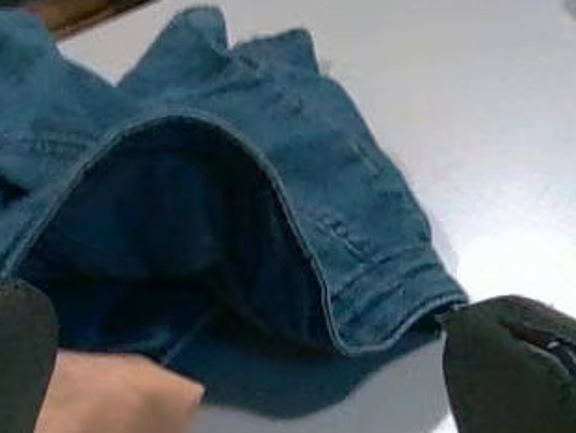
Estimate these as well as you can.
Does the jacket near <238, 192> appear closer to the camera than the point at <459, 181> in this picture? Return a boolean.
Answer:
true
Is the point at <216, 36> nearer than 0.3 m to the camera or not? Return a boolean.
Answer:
false
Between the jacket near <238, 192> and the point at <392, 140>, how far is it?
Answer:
Straight line: 0.208 m.
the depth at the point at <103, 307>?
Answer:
The point at <103, 307> sits about 0.268 m away.
